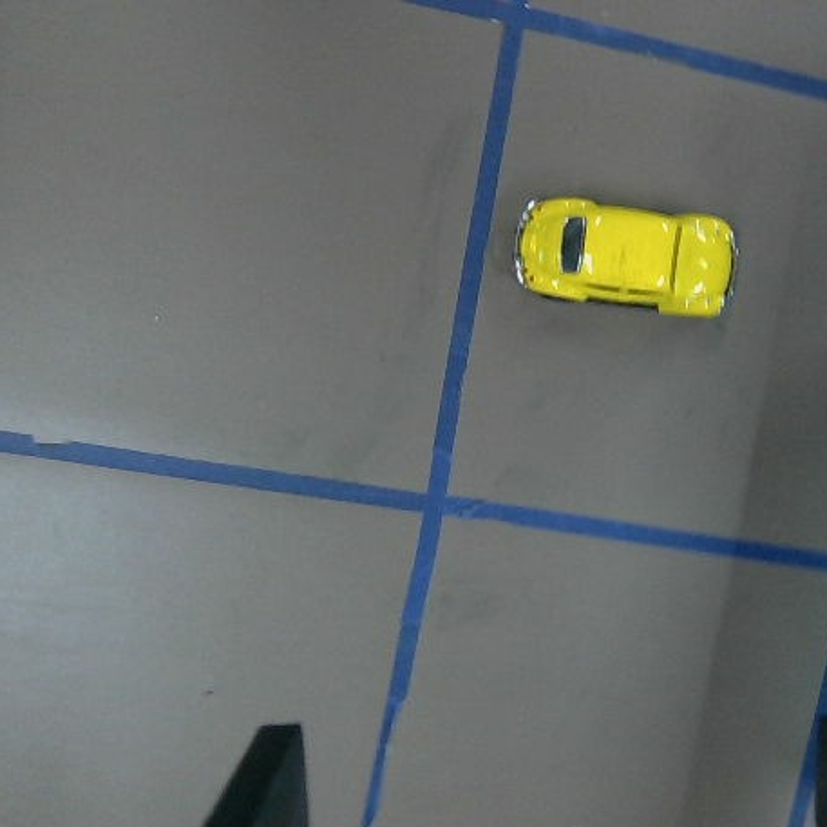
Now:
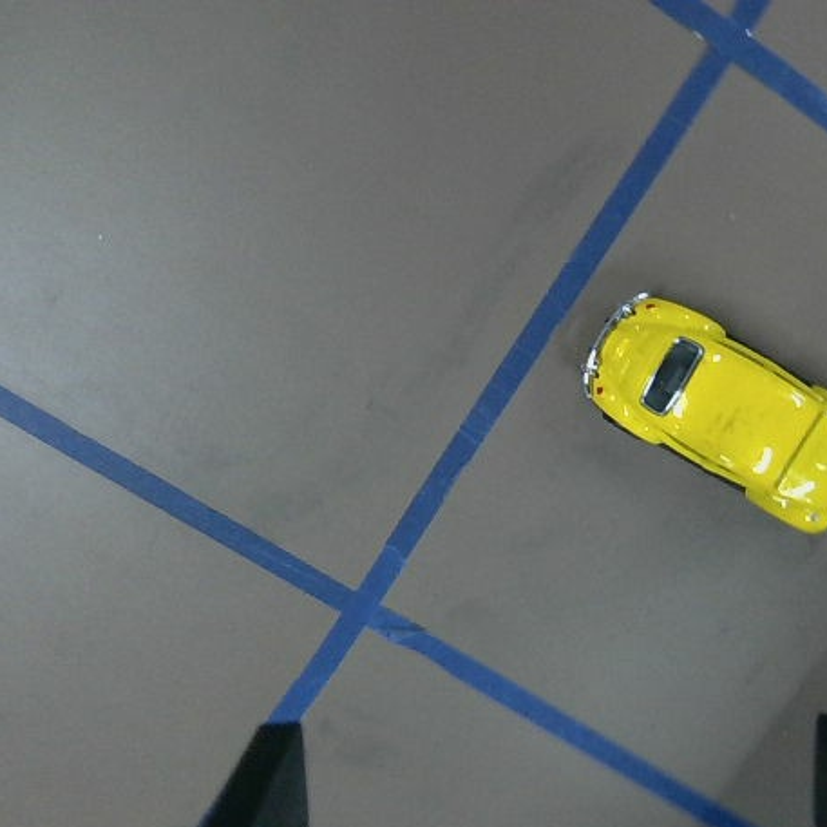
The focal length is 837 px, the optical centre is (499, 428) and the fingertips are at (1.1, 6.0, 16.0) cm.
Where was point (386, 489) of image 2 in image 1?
[417, 412]
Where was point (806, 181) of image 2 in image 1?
[606, 84]
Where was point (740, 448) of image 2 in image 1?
[637, 273]
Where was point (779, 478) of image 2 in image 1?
[671, 285]
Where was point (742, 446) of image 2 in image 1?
[639, 271]
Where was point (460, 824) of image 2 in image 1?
[568, 631]
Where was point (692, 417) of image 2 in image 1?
[597, 267]
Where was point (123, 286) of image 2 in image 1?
[184, 345]
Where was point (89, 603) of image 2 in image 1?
[246, 580]
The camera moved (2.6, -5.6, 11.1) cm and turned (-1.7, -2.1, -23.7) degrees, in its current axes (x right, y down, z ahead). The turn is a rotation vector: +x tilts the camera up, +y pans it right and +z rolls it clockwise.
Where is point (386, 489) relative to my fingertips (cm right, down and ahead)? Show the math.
Match in image 1: (417, 412)
Lens distortion: small
Without the rotation = (417, 412) rotated by (1.7, 2.1, 23.7) degrees = (465, 363)
Disparity in y = 363 − 489 = -126 px
Pixels from centre = 363 − 428 = -65 px
Depth = (focal length × move down − pixels from centre × move ahead) ÷ disparity = (837 × (-5.6) − (-65) × 11.1) ÷ (-126) = (-4687.2 − (-721.5)) ÷ (-126) = -3965.7 ÷ (-126) = 31.5 cm
Right of the camera = (x − centre x) × depth ÷ focal length = (386 − 499) × 31.5 ÷ 837 = -4.3 cm
Down from the camera = (y − centre y) × depth ÷ focal length = (489 − 428) × 31.5 ÷ 837 = 2.3 cm
Offset = (right, down, depth) − fingertips = (-4.3, 2.3, 31.5) − (1.1, 6.0, 16.0) = (-5.4, -3.7, 15.5) cm
Would closing now pinch that exact spot? no
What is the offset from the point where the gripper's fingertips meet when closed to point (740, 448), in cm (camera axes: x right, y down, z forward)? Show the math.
Match in image 1: (637, 273)
Lens distortion: small
Without the rotation = (637, 273) rotated by (1.7, 2.1, 23.7) degrees = (725, 322)
Disparity in y = 322 − 448 = -126 px
Pixels from centre = 322 − 428 = -106 px
Depth = (focal length × move down − pixels from centre × move ahead) ÷ disparity = (837 × (-5.6) − (-106) × 11.1) ÷ (-126) = (-4687.2 − (-1176.6)) ÷ (-126) = -3510.6 ÷ (-126) = 27.9 cm
Right of the camera = (x − centre x) × depth ÷ focal length = (740 − 499) × 27.9 ÷ 837 = 8.0 cm
Down from the camera = (y − centre y) × depth ÷ focal length = (448 − 428) × 27.9 ÷ 837 = 0.7 cm
Offset = (right, down, depth) − fingertips = (8.0, 0.7, 27.9) − (1.1, 6.0, 16.0) = (6.9, -5.3, 11.9) cm
Would closing now pinch that exact spot? no
